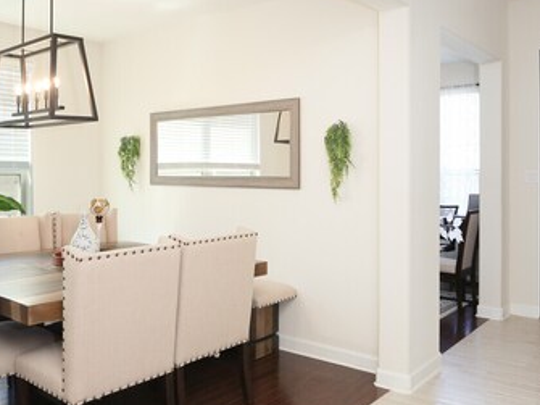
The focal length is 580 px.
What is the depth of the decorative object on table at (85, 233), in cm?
308.4
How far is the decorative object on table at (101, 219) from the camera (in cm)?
397.7
